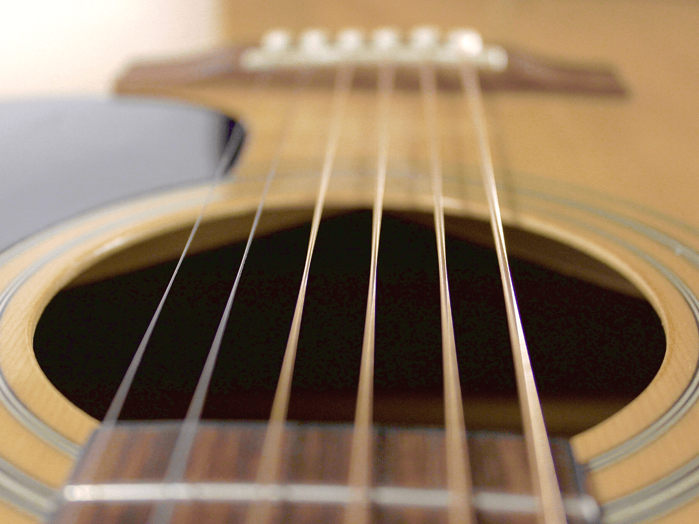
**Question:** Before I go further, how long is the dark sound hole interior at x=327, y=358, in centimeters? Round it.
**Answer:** 10 cm

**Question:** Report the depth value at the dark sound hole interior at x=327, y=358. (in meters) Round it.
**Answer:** 0.15 m

